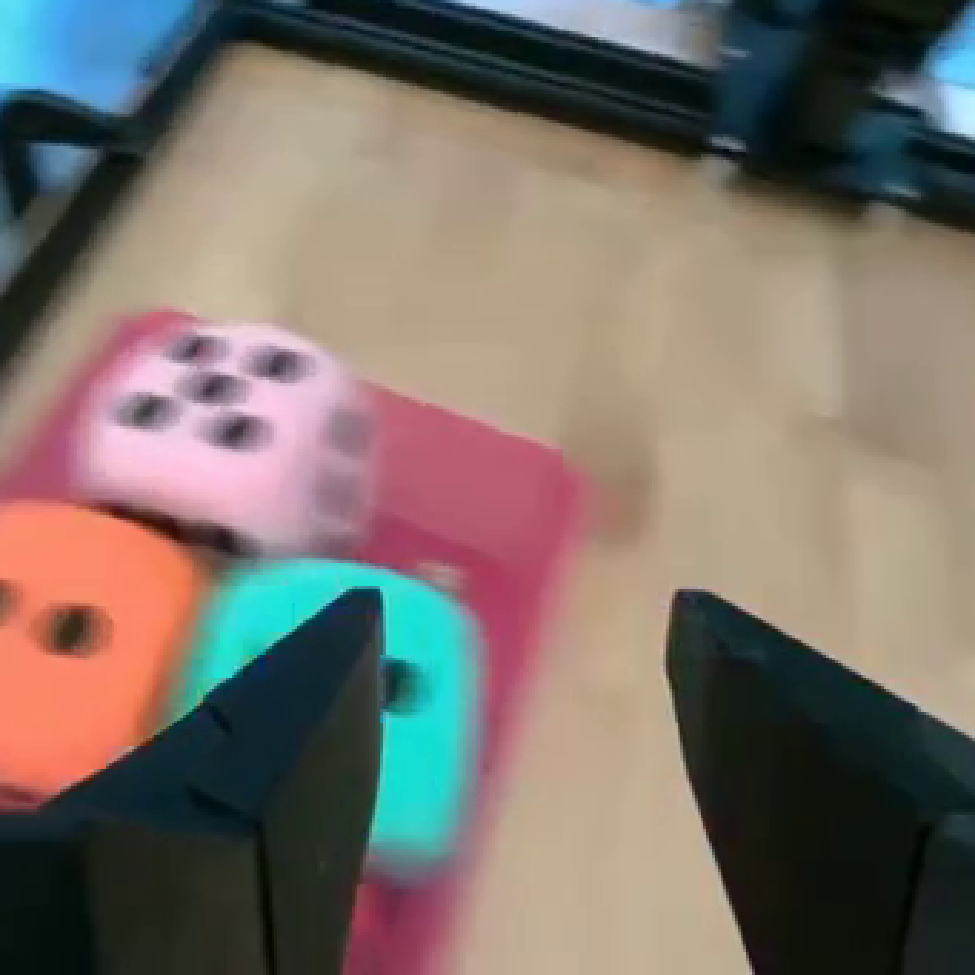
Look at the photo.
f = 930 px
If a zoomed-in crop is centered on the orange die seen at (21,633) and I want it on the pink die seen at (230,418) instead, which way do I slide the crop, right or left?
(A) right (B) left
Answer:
A
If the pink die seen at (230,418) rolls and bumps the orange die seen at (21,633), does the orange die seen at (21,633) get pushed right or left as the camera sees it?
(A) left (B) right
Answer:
A
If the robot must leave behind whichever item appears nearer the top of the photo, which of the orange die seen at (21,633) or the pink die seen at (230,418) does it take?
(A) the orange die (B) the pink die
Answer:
A
